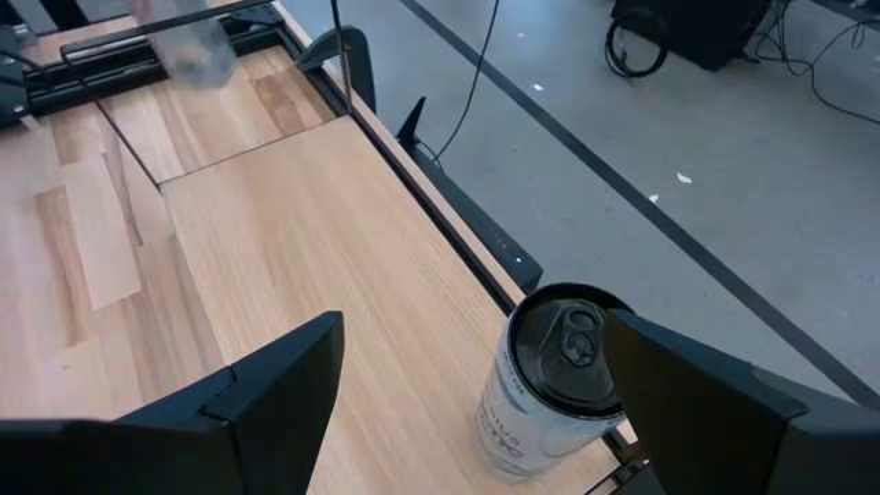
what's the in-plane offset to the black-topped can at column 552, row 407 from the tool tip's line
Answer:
2.9 centimeters right / 4.9 centimeters down.
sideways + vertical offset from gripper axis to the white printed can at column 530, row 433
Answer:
2.7 centimeters right / 7.6 centimeters down.
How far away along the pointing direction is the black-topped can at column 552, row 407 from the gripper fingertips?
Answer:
2.8 centimeters.
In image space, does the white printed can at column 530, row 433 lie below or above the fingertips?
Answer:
Below.
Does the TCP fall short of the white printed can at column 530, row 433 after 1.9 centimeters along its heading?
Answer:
Yes.
